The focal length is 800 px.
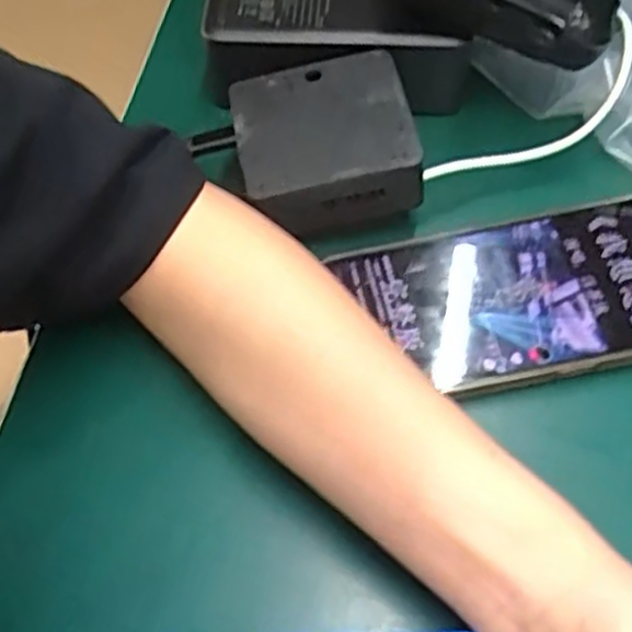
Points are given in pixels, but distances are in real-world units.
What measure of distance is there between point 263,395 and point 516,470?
0.088 metres

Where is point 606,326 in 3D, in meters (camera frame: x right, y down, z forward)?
(0.121, 0.005, 0.338)

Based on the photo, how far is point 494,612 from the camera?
24.0 centimetres

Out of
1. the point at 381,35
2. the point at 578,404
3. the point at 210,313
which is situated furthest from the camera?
the point at 381,35

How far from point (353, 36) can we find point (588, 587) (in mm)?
267

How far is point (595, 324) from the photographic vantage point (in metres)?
0.338

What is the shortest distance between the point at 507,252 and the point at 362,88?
0.098 metres

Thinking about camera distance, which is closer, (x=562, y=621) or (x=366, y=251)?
(x=562, y=621)

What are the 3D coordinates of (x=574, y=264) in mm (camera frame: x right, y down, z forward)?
(112, -22, 352)

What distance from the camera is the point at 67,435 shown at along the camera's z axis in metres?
0.305

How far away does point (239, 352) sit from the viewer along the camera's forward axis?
0.928ft

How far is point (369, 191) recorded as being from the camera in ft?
1.127

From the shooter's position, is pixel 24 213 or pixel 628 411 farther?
pixel 628 411

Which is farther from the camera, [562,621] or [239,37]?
[239,37]

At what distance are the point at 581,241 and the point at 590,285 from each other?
0.075ft

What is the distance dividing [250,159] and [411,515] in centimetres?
17.2

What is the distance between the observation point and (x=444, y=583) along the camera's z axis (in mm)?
255

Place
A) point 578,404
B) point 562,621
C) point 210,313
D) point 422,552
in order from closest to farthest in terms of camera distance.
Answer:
point 562,621 < point 422,552 < point 210,313 < point 578,404

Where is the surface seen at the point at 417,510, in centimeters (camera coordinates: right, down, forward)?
(3.2, 6.1, 25.2)

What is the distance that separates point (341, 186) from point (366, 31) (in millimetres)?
91

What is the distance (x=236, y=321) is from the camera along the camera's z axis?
11.12 inches

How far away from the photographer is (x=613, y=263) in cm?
35.1

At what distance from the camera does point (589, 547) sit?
9.21 inches
